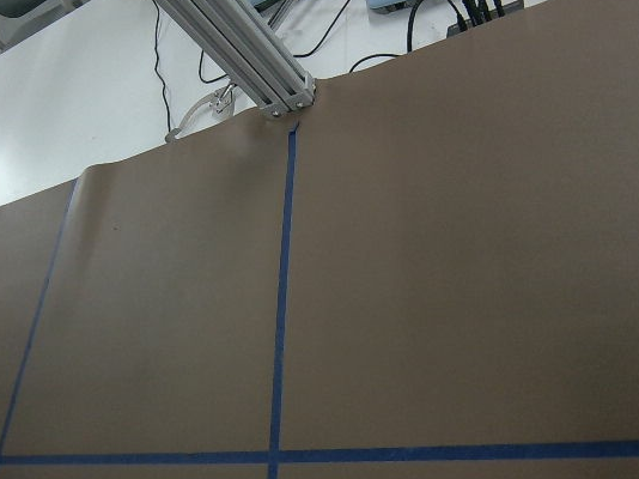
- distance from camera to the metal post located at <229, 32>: 53.7 cm
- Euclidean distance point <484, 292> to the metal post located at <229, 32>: 34.2 cm
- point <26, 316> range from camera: 75.0 cm
